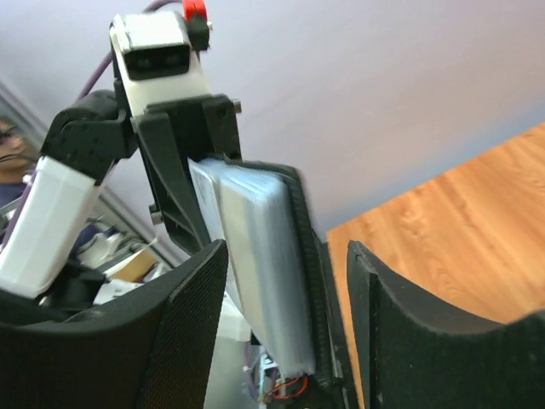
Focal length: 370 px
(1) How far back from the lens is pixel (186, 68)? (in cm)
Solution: about 26.1 centimeters
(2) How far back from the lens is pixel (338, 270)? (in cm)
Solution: about 66.7 centimeters
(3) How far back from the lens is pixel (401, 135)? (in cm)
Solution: about 69.3 centimeters
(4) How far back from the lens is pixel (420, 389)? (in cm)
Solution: about 5.8 centimeters
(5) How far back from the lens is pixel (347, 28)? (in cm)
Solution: about 60.0 centimeters
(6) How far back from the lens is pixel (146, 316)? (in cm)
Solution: about 7.6 centimeters
